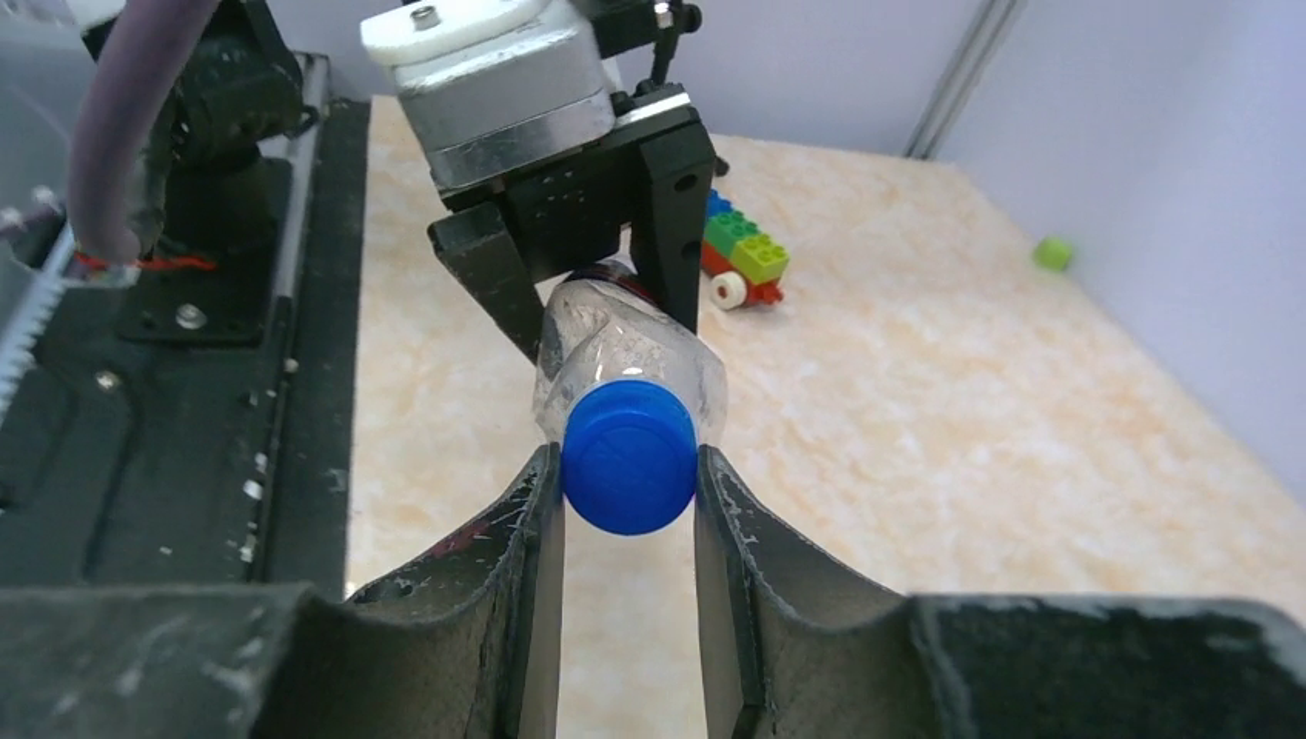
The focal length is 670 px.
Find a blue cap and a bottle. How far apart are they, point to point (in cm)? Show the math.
Blue cap: pixel (627, 439), depth ≈ 13.8 cm
Bottle: pixel (664, 419), depth ≈ 13.9 cm
Gap in the image plane ≈ 0.9 cm
Depth gap = 13.9 - 13.8 = 0.1 cm
Total distance = √(gap in the image plane² + depth gap²) = √(0.9² + 0.1²) = 0.9 cm
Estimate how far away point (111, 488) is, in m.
0.301
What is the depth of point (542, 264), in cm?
23.1
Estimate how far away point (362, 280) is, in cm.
44.7
